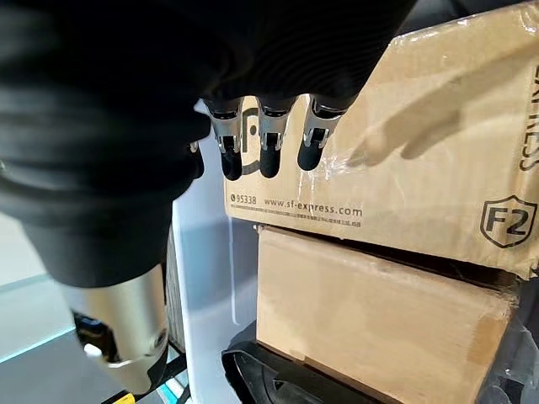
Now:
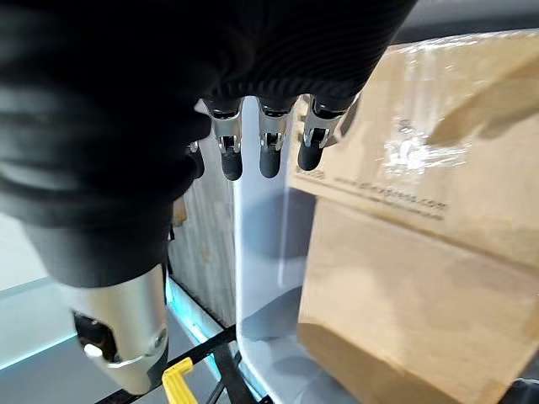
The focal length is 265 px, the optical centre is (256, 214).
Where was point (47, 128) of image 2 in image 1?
on the gripper
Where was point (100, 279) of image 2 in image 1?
on the gripper
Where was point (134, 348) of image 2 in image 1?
on the gripper
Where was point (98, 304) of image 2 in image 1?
on the gripper
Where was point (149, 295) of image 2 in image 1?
on the gripper
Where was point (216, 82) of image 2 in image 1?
on the gripper
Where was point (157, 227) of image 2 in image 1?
on the gripper
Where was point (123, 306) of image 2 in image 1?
on the gripper
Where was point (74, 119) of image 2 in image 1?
on the gripper
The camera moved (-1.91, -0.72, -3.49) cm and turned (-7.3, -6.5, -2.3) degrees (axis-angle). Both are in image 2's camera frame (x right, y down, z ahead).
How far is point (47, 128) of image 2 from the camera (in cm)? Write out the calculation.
Match in image 1: it moves with the camera, so can't triangulate
Estimated depth ≈ 4.4 cm
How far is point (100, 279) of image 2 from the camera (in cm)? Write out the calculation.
Match in image 1: it moves with the camera, so can't triangulate
Estimated depth ≈ 6.3 cm
